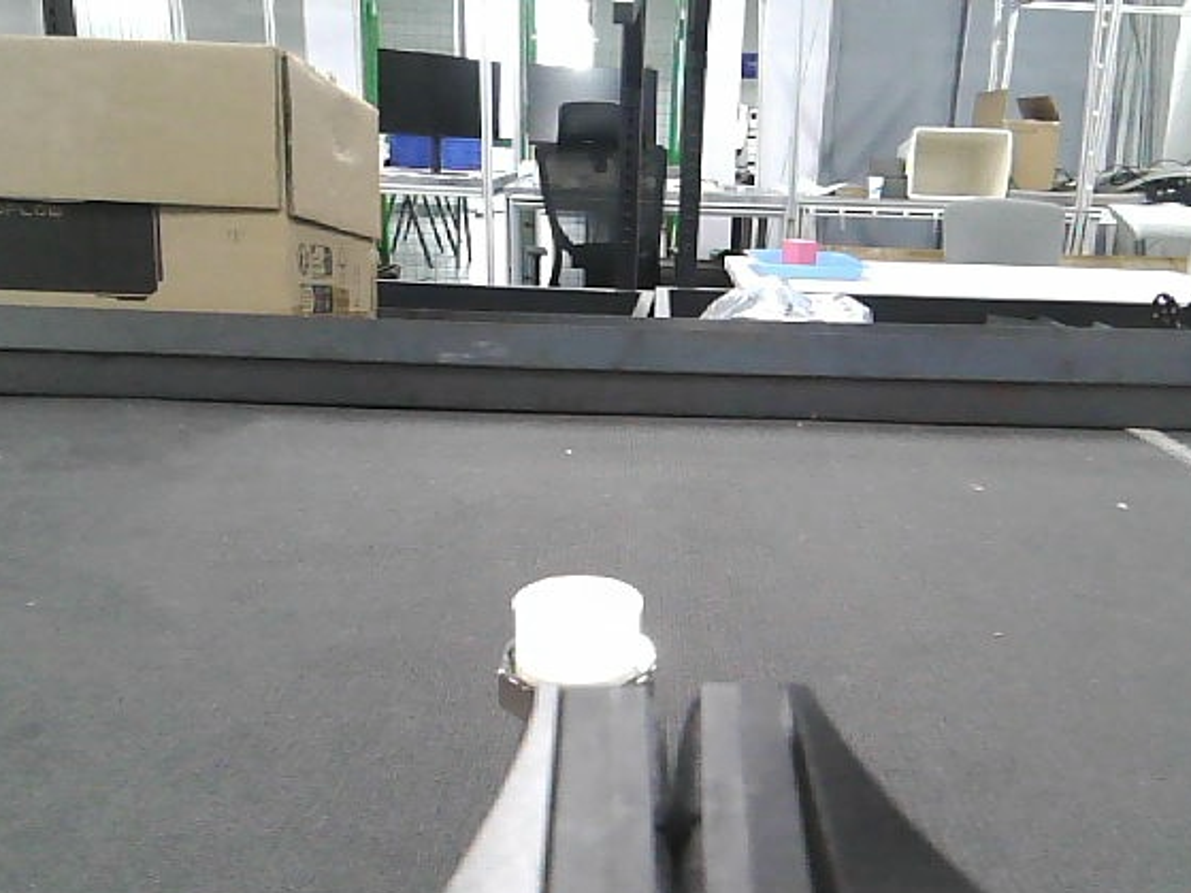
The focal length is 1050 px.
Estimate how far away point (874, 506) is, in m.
0.702
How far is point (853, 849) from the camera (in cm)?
8.4
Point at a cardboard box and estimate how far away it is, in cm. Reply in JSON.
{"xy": [184, 175], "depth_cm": 86.8}
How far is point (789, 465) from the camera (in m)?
0.782
